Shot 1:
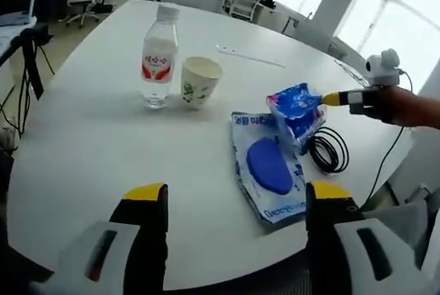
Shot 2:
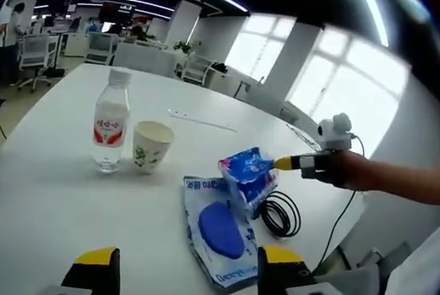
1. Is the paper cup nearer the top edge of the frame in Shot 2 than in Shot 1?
no
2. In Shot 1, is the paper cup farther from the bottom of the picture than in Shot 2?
yes
